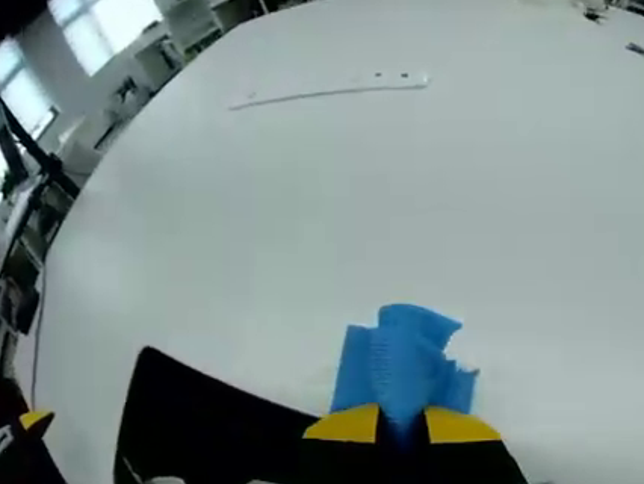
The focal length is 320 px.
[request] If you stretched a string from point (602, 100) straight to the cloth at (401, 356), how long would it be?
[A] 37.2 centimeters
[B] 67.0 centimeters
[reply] A
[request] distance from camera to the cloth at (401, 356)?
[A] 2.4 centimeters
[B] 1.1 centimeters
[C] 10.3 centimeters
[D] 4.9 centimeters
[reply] C
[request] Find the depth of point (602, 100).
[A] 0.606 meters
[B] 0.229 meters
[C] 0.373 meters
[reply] B
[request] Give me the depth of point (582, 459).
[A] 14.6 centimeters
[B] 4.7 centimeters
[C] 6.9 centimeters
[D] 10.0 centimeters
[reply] D
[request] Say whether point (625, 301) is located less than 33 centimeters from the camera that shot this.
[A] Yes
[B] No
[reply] A
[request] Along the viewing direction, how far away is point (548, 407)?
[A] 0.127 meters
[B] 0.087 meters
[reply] A
